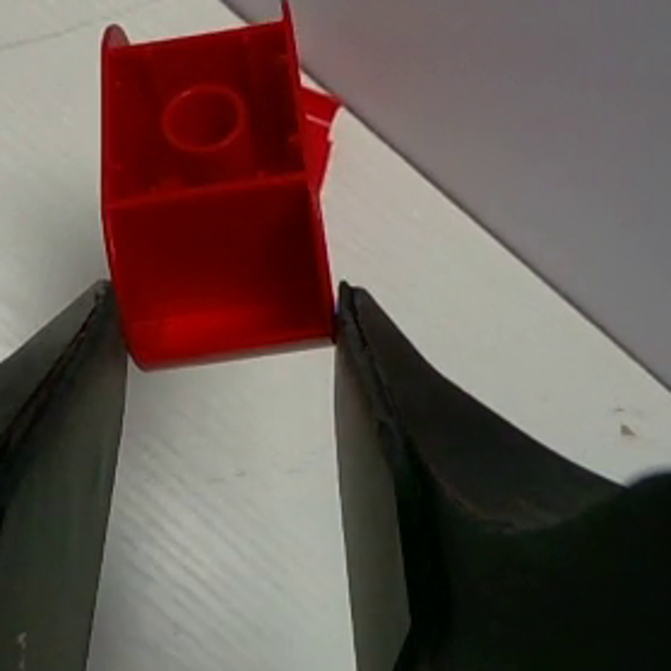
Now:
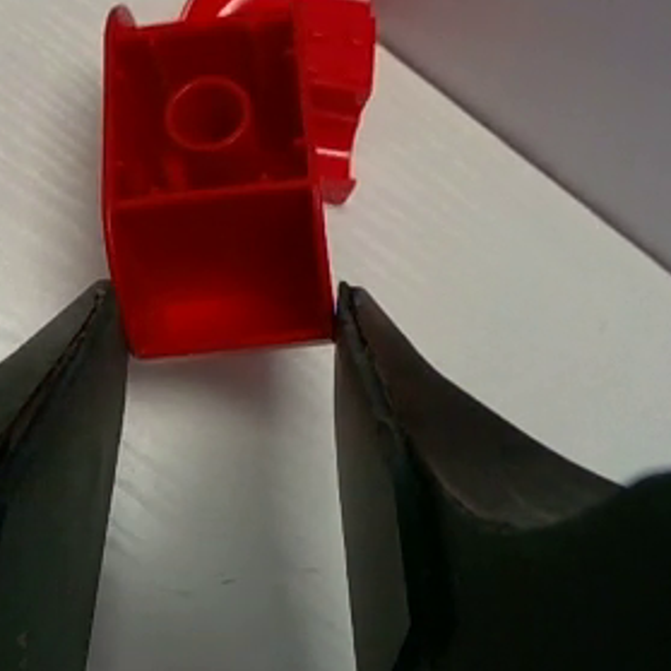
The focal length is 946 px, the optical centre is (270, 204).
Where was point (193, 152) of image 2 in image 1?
moved
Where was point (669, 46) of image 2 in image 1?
[543, 147]
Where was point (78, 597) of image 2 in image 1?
on the gripper
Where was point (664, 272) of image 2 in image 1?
[548, 288]
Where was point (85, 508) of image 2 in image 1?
on the gripper
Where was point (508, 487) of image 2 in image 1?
on the gripper
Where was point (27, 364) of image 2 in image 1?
on the gripper
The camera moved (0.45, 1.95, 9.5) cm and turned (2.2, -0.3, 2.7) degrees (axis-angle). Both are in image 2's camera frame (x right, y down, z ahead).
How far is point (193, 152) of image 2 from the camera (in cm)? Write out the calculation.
Same point in image 1: it moved, so can't triangulate
Depth ≈ 13.9 cm
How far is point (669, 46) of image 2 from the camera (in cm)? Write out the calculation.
Same point in image 1: (543, 147)
Lens distortion: small
Corrected for the turn = (543, 147) rotated by (-2.2, 0.3, -2.7) degrees = (546, 170)
Shift in y = 170 − 46 = 124 px
Pixels from centre = 170 − 204 = -34 px
Depth = (focal length × move down − pixels from centre × move ahead) ÷ shift = (946 × 1.95 − (-34) × 9.5) ÷ 124 = (1844.7 − (-323)) ÷ 124 = 2167.7 ÷ 124 = 17.5 cm
